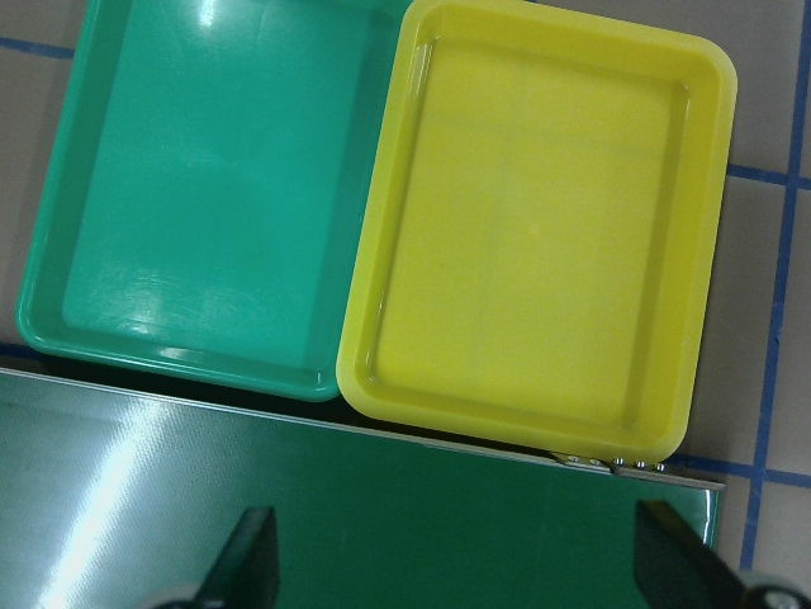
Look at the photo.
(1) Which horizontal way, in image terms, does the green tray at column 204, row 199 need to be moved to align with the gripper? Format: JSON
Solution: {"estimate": "right"}
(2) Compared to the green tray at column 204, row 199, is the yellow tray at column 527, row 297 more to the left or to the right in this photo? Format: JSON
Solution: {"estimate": "right"}
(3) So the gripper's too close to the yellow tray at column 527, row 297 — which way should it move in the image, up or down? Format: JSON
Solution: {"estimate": "down"}
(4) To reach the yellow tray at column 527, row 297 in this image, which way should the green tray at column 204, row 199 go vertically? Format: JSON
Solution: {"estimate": "down"}
